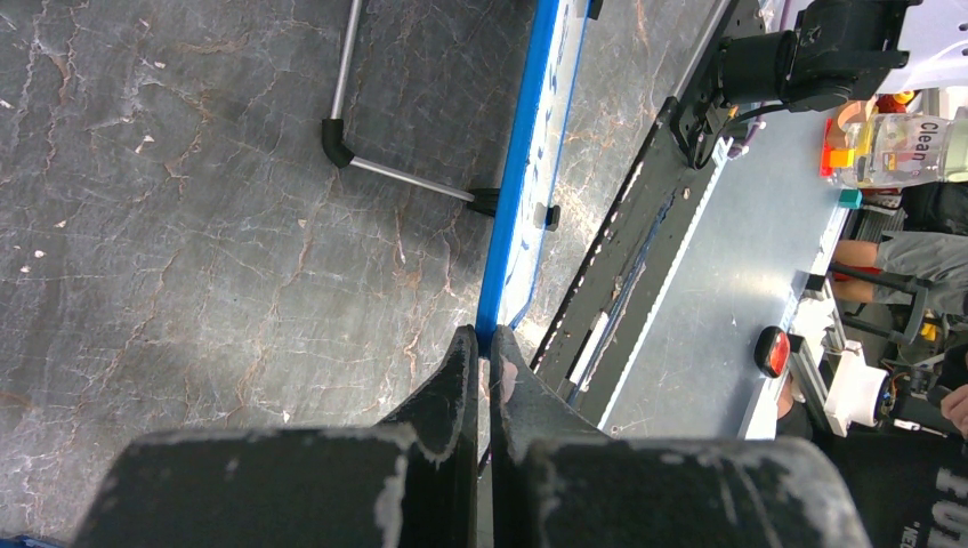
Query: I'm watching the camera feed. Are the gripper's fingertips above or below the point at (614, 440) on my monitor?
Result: Above
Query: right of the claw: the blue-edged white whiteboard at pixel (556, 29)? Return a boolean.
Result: True
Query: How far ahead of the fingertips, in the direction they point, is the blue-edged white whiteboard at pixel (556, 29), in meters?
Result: 0.058 m
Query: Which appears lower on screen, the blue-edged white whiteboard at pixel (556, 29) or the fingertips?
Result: The fingertips
